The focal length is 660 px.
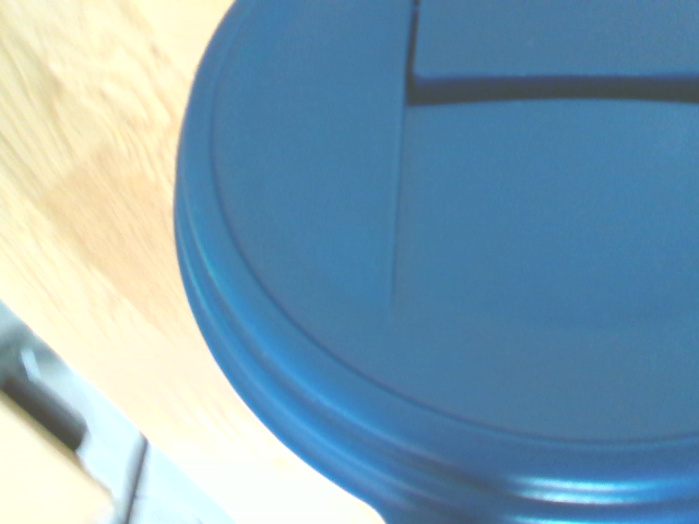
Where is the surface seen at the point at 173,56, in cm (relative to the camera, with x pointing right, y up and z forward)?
(-8.8, 9.9, 33.1)

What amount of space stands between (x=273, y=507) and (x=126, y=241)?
19.3 centimetres

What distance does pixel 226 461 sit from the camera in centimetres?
40.9

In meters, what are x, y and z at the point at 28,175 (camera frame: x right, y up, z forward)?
(-0.165, 0.041, 0.342)

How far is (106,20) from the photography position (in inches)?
12.64

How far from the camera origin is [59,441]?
59.2 cm

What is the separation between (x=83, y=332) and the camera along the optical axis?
374mm

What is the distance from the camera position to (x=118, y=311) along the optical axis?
1.219 feet

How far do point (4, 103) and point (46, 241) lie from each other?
0.07 meters

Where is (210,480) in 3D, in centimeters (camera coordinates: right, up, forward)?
(-8.7, -13.9, 41.3)

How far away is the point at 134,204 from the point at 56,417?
1.121ft

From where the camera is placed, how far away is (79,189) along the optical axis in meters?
0.35

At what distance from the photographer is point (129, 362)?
0.38 m

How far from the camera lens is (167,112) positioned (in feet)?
1.11

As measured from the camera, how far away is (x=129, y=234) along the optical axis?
1.174ft

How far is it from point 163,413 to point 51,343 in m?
0.07

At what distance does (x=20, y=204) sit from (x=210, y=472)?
7.56 inches
